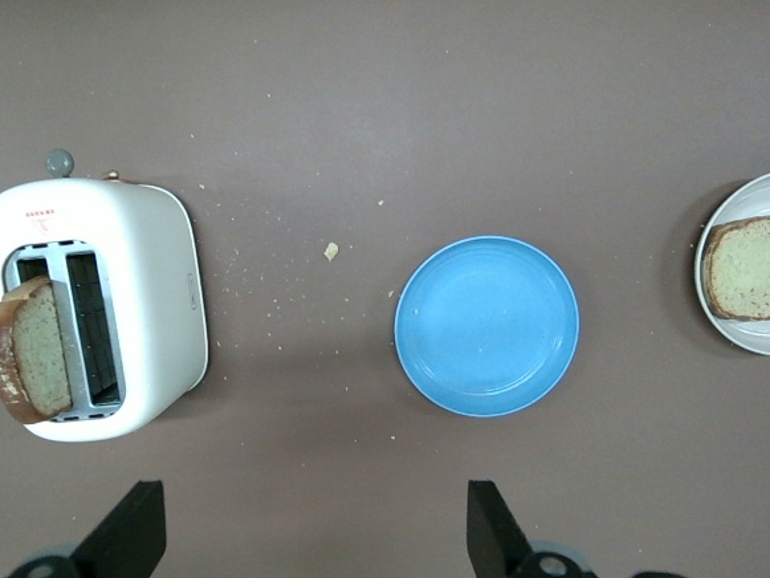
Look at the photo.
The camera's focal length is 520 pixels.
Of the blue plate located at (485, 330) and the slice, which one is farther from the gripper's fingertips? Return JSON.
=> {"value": "blue plate"}
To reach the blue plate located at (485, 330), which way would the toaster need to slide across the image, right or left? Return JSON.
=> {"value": "right"}
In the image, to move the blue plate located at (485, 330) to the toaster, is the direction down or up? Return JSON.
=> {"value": "up"}
